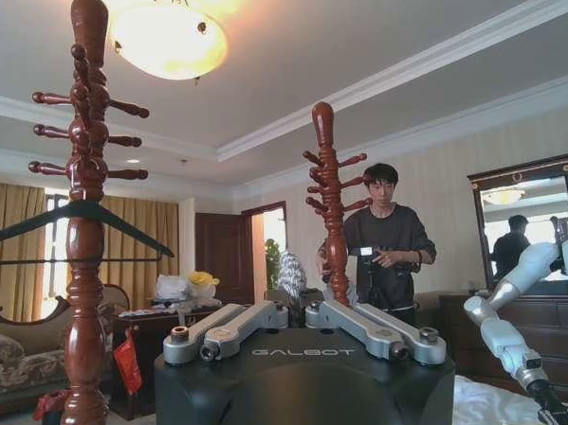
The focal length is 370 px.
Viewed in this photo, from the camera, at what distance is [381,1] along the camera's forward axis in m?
2.17

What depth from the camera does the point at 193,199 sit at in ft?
17.45

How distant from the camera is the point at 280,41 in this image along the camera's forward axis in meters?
2.48

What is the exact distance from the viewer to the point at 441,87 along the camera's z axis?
296.1cm

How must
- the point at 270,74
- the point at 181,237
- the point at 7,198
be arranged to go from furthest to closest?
the point at 181,237 → the point at 7,198 → the point at 270,74

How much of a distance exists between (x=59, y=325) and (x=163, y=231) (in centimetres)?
194.2

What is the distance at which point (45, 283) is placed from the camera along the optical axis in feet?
14.46

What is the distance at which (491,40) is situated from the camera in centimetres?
241.5

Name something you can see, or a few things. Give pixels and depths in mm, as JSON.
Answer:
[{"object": "red wooden coat stand", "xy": [84, 222], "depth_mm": 805}]

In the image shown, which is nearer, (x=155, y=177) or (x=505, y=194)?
(x=505, y=194)

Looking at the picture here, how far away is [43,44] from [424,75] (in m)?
2.63

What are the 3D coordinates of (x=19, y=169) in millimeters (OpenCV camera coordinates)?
(-2792, -451, 3798)

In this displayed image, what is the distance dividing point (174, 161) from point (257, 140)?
45.19 inches

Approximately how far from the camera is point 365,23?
7.705 feet

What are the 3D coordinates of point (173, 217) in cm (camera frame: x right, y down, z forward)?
(-168.3, 7.2, 558.2)

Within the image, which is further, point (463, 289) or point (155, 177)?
point (155, 177)

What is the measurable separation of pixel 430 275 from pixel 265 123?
86.02 inches

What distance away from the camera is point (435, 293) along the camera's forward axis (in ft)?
10.29
